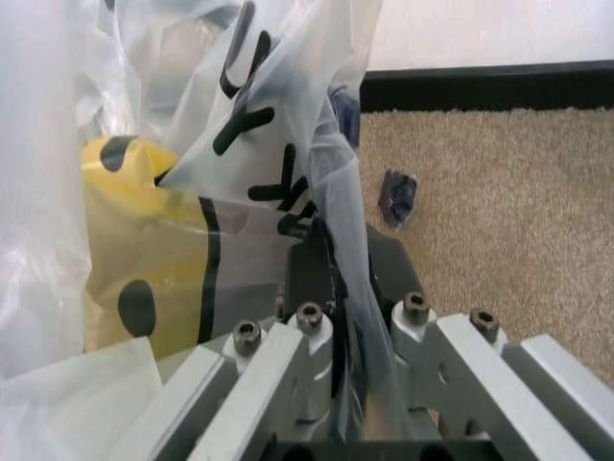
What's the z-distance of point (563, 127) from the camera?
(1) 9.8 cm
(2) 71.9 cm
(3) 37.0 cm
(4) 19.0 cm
3
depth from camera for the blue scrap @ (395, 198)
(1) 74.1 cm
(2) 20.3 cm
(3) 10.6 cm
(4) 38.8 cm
4
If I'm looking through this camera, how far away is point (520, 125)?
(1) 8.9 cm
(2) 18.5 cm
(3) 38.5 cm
3
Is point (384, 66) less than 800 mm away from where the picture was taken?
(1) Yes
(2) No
1
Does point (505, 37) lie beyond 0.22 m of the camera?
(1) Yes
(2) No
1
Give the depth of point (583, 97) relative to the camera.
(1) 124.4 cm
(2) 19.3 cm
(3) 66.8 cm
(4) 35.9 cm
4
